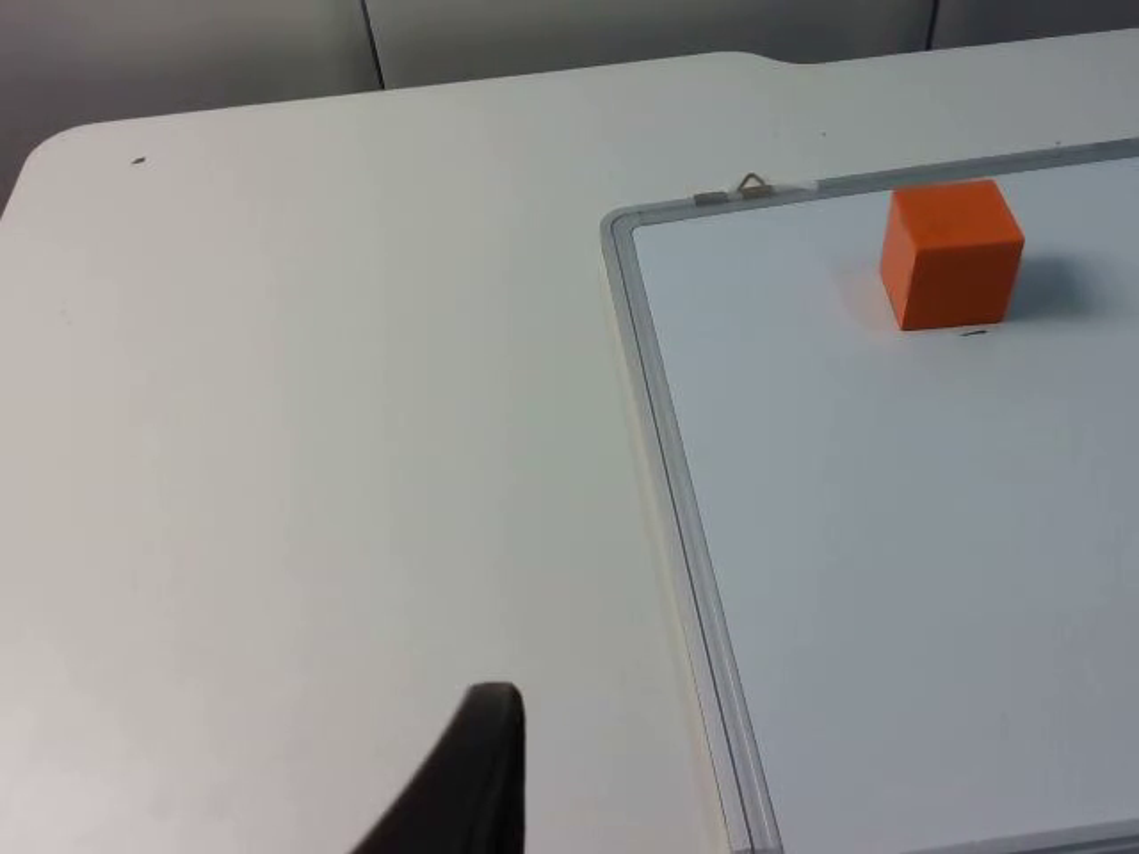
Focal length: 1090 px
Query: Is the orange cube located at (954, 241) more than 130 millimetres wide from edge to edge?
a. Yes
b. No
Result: b.
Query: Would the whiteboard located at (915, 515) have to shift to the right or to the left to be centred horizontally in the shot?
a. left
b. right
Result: a.
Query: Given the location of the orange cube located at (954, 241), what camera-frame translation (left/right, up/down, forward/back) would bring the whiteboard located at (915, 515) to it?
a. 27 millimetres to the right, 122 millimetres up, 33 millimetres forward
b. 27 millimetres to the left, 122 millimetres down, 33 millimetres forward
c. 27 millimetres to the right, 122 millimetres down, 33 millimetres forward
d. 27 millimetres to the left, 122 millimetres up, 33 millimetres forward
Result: a.
